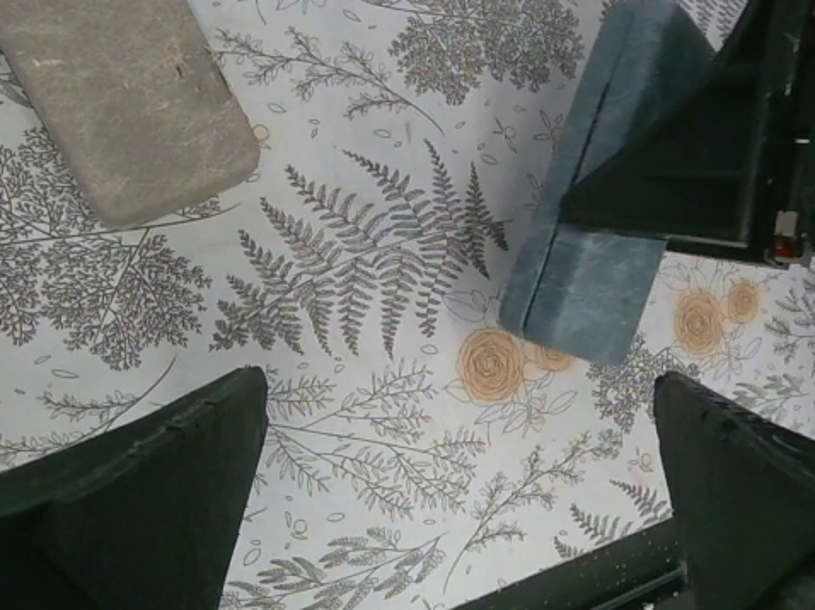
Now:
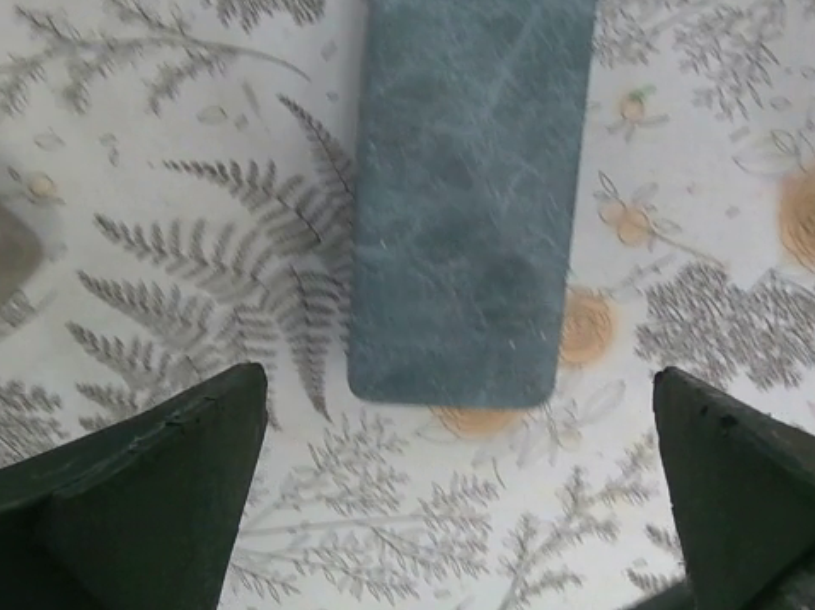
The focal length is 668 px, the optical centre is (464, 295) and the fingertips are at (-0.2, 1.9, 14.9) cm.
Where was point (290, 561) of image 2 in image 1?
[330, 463]
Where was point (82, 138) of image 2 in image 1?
[298, 115]
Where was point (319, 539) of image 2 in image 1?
[357, 451]
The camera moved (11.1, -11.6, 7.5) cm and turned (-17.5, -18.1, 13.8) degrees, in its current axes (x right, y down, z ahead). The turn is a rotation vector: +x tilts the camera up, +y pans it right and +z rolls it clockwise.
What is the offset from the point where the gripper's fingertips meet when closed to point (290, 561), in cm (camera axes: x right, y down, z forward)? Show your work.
Same point in image 1: (330, 463)
Lens distortion: small
Without the rotation = (330, 463) rotated by (17.5, 18.1, -13.8) degrees = (562, 256)
Shift in y = 256 − 561 = -305 px
Pixels from centre = 256 − 295 = -39 px
Depth = (focal length × move down − pixels from centre × move ahead) / shift = (668 × (-11.6) − (-39) × 7.5) / (-305) = (-7748.8 − (-292.5)) / (-305) = -7456.3 / (-305) = 24.4 cm
Right of the camera = (x − centre x) × depth / focal length = (290 − 464) × 24.4 / 668 = -6.4 cm
Down from the camera = (y − centre y) × depth / focal length = (561 − 295) × 24.4 / 668 = 9.7 cm
Offset = (right, down, depth) − fingertips = (-6.4, 9.7, 24.4) − (-0.2, 1.9, 14.9) = (-6.2, 7.8, 9.5) cm
Between the fingers? no
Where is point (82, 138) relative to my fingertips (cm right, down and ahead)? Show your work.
Same point in image 1: (298, 115)
Lens distortion: small
Without the rotation = (298, 115) rotated by (17.5, 18.1, -13.8) degrees = (437, -92)
Shift in x = 437 − 82 = 355 px
Pixels from centre = 437 − 464 = -27 px
Depth = (focal length × move right − pixels from centre × move ahead) / shift = (668 × 11.1 − (-27) × 7.5) / 355 = (7414.8 − (-202.5)) / 355 = 7617.3 / 355 = 21.5 cm
Right of the camera ≈ -12.5 cm
Down from the camera ≈ -5.1 cm
Offset = (right, down, depth) − fingertips = (-12.5, -5.1, 21.5) − (-0.2, 1.9, 14.9) = (-12.3, -7.0, 6.6) cm
Between the fingers? no
